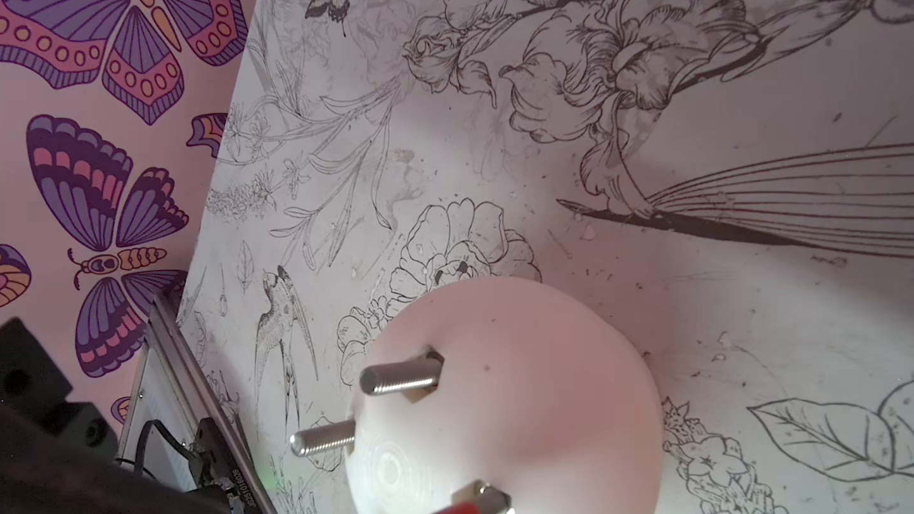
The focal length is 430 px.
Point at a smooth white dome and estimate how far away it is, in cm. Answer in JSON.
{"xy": [547, 411], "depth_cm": 11.9}
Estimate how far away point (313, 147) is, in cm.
35.7
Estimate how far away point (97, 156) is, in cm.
46.3
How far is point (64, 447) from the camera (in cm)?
6.8
